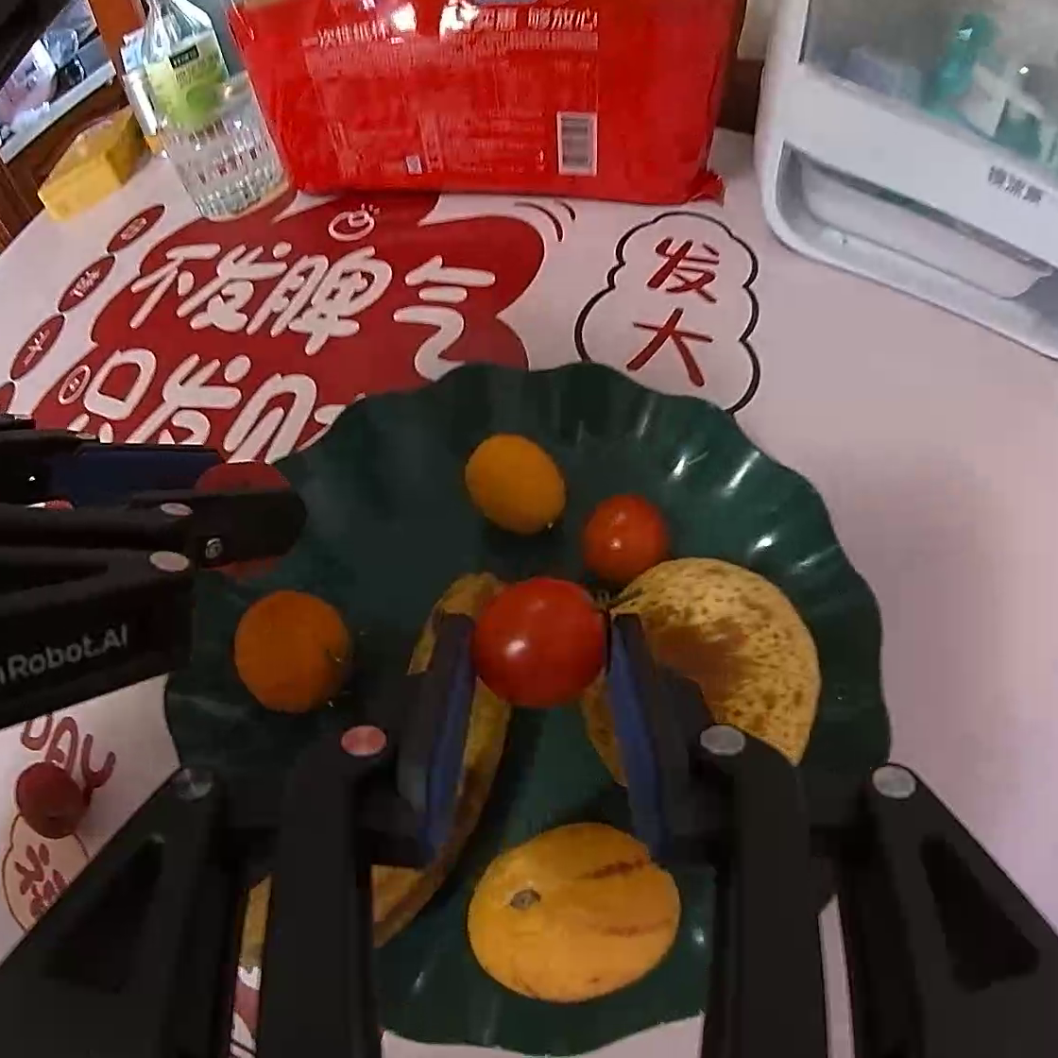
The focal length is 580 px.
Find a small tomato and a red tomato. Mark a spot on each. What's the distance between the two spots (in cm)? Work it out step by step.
Small tomato: pixel (625, 537), depth: about 18.5 cm
Red tomato: pixel (538, 639), depth: about 10.7 cm
Gap in the image plane: about 3.0 cm
Depth gap = 18.5 - 10.7 = 7.8 cm
Total distance = sqrt(gap in the image plane^2 + depth gap^2) = sqrt(3.0^2 + 7.8^2) = 8.4 cm
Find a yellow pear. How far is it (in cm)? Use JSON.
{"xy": [737, 662], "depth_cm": 12.6}
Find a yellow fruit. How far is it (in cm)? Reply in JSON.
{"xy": [573, 908], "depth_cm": 10.8}
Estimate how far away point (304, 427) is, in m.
0.248
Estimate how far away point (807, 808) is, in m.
0.065
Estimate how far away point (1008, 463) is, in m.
0.218
